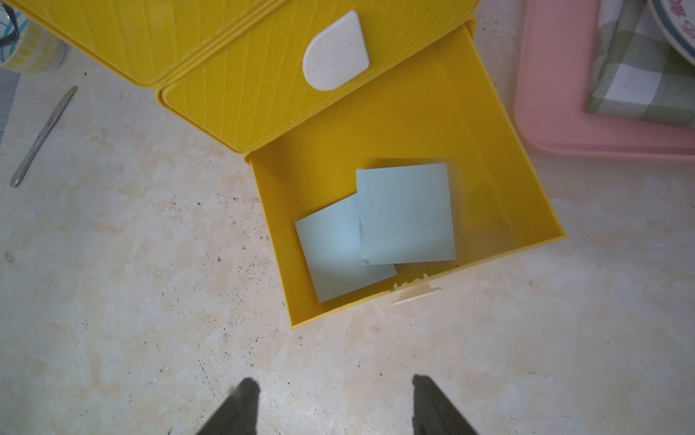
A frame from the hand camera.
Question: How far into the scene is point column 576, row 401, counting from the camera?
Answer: 0.185 meters.

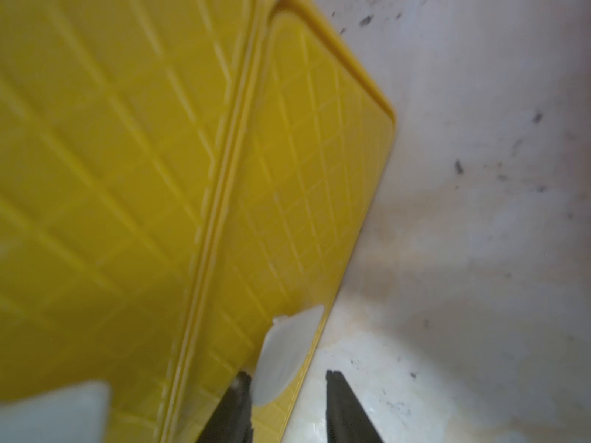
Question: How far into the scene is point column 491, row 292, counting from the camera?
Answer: 0.086 meters.

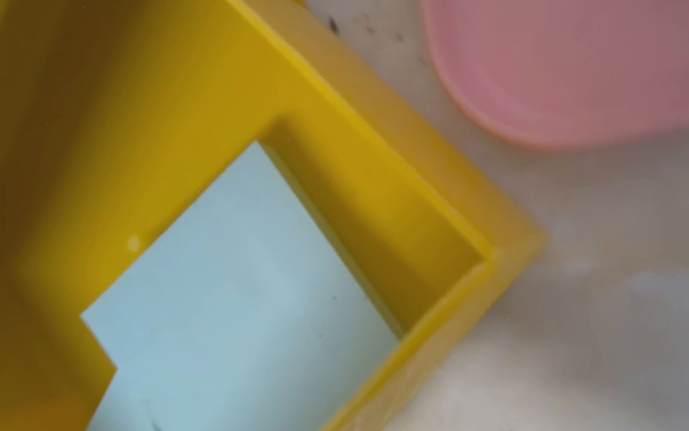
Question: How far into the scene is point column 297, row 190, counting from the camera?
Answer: 0.143 meters.

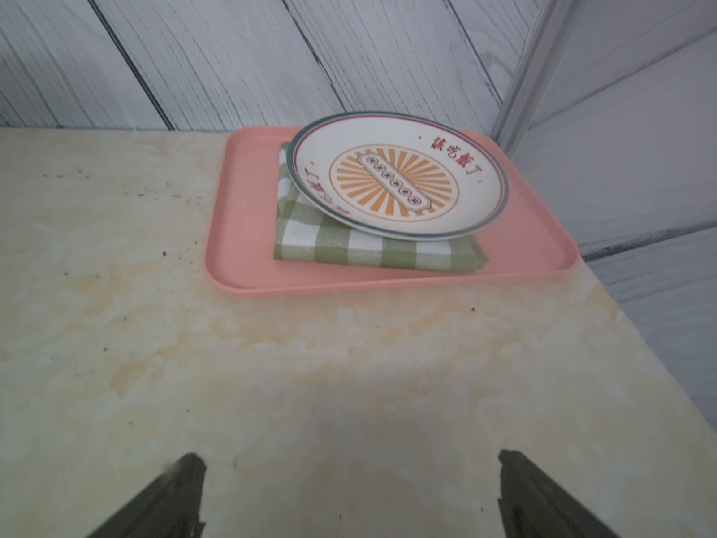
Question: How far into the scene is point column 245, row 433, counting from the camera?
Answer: 0.155 meters.

